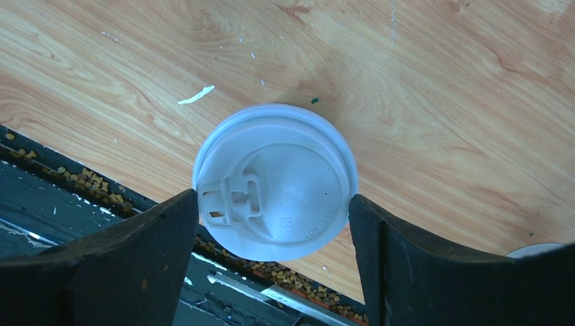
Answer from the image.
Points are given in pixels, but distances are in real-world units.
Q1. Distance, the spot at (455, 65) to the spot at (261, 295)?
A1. 28.0cm

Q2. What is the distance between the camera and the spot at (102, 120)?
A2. 24.7cm

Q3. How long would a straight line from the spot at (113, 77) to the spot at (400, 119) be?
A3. 23.4cm

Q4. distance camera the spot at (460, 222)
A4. 26.4cm

